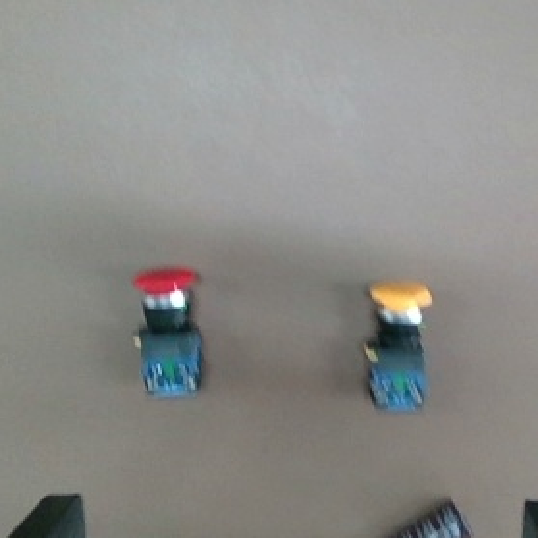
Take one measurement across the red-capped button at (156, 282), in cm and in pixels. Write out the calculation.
Real size ≈ 3.7 cm
Edges: (134, 284), (193, 279)
Size in the image = √((193 − 134)² + (284 − 279)²) = 59 px
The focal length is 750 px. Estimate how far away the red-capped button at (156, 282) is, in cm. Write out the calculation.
Distance = focal length × real size ÷ size in the image = 750 × 3.7 ÷ 59 = 47.0 cm
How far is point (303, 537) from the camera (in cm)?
52.1
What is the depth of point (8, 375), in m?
0.490
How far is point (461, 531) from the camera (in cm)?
50.5
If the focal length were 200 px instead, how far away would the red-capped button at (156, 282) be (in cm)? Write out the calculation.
Distance = focal length × real size ÷ size in the image = 200 × 3.7 ÷ 59 = 12.5 cm
